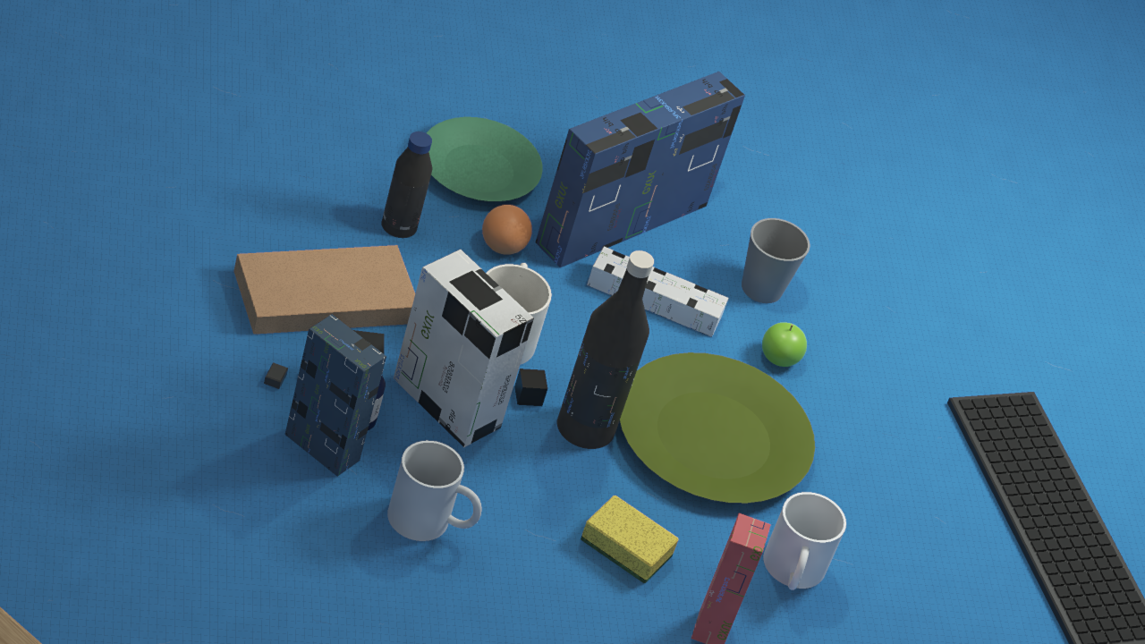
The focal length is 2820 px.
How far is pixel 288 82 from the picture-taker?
3954mm

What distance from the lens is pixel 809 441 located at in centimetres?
365.3

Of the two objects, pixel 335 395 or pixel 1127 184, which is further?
pixel 1127 184

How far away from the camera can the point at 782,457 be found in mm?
3637

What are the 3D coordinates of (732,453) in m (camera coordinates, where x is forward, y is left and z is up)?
(3.628, -0.205, -0.170)

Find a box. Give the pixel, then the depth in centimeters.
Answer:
(731, 580), 331.4 centimeters

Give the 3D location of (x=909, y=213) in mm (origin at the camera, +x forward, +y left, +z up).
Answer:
(4057, -484, 156)

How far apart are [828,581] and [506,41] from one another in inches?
41.07

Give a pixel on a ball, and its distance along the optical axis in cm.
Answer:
[506, 229], 375.7 cm

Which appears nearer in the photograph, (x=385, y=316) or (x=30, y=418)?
(x=30, y=418)

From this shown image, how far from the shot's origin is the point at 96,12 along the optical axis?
3.969 meters

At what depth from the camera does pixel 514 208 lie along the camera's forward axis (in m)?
3.774

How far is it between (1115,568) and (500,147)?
1028 millimetres

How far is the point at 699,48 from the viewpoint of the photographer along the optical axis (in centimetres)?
422.0

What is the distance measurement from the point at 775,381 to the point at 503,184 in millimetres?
486

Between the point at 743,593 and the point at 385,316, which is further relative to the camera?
the point at 385,316

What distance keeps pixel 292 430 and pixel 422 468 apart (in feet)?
0.572

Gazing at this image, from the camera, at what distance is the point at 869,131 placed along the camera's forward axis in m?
4.170

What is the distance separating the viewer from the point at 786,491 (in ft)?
11.740
